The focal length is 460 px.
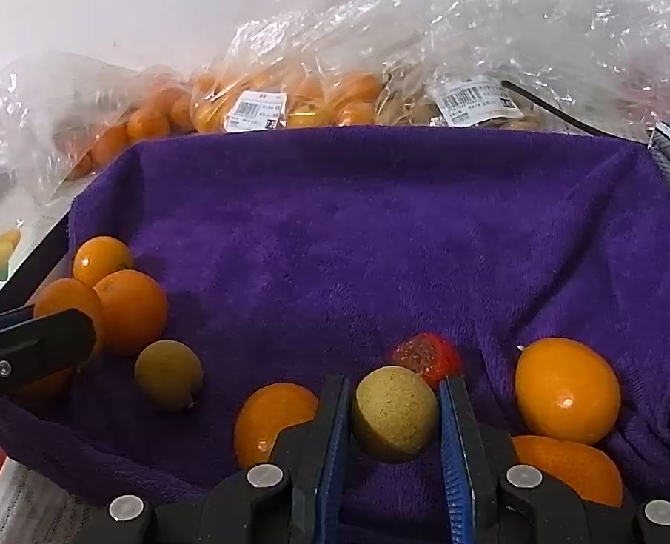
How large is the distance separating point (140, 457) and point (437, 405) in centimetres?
11.7

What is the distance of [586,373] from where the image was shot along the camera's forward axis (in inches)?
4.54

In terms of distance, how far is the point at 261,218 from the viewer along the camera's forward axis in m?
0.25

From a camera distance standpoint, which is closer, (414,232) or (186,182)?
(414,232)

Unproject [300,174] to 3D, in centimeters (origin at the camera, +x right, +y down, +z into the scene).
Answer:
(-2.1, -5.7, 26.3)

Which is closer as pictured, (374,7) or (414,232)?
(414,232)

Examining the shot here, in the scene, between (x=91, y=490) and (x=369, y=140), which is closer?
(x=91, y=490)

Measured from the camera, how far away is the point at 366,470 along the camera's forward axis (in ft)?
0.45

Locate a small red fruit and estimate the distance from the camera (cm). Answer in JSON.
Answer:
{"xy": [424, 351], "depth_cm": 14.3}

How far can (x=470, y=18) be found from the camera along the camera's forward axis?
0.933 feet

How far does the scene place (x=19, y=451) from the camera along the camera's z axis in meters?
0.15

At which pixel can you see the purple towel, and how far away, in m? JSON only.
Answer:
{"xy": [386, 229], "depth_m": 0.226}

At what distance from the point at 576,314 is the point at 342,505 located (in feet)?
0.37

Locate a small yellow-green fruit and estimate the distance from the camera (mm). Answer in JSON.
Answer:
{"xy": [392, 414], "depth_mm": 105}

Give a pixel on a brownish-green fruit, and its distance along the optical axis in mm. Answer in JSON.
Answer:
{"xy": [167, 374], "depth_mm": 159}

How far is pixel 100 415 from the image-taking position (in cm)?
17.0

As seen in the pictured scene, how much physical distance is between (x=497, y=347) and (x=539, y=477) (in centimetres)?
8.6

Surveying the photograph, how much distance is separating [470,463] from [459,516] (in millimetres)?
11

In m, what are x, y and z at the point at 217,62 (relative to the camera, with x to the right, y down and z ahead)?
(-0.114, -0.192, 0.382)

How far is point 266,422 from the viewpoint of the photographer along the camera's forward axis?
5.07 inches

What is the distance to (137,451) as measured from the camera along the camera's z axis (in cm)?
15.6
